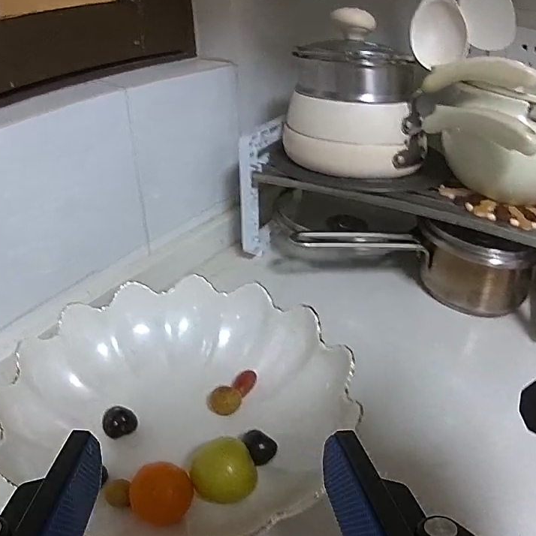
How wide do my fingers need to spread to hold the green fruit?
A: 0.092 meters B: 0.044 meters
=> B
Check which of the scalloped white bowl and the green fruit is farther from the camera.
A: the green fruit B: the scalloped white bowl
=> B
